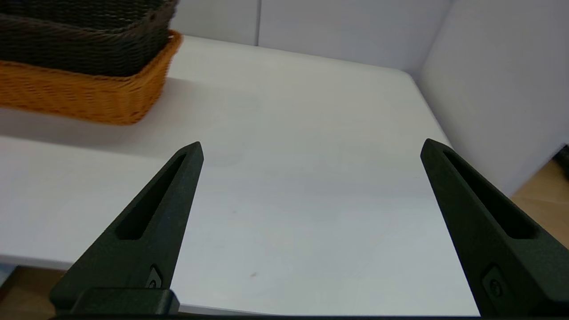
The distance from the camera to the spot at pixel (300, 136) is 442 millimeters.
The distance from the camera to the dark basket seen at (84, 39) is 330 millimeters.
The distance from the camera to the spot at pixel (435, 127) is 516 millimeters.
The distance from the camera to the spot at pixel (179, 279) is 256 millimeters.
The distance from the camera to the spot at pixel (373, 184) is 382 millimeters.
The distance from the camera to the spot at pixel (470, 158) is 465 millimeters.
